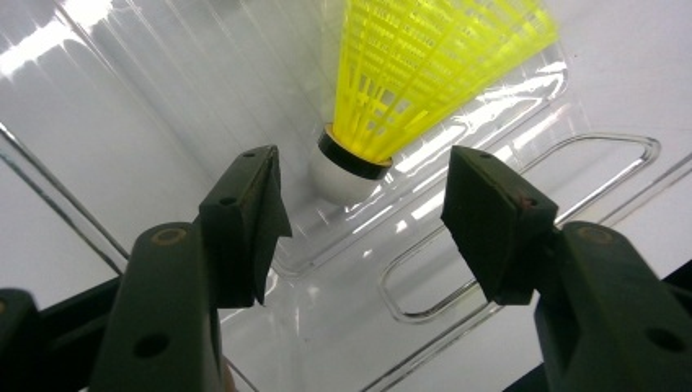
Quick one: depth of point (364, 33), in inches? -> about 3.7 in
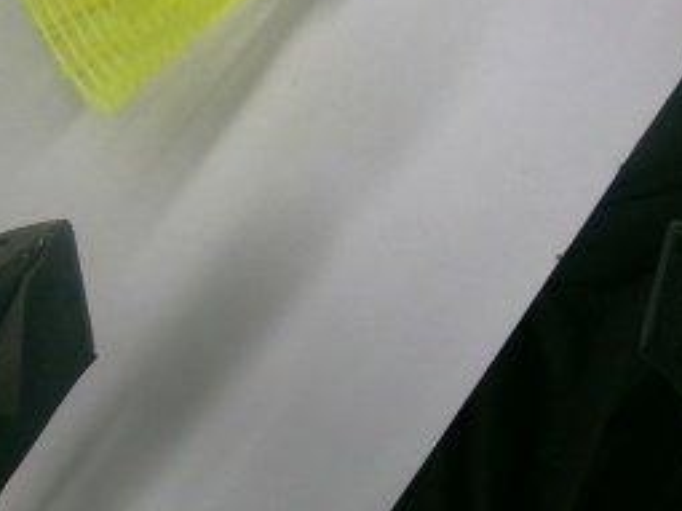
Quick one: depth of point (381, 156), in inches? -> about 6.4 in
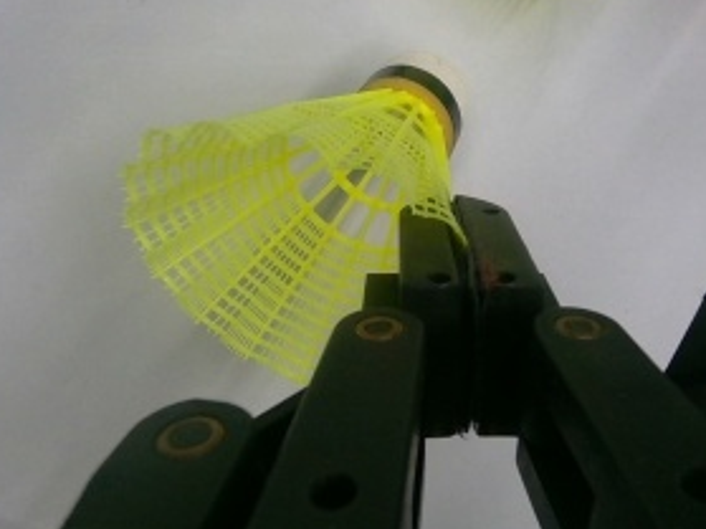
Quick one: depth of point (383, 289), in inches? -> about 3.8 in
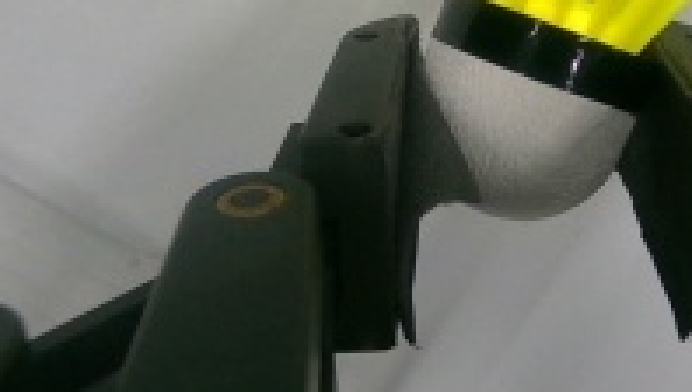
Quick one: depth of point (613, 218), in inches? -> about 6.0 in
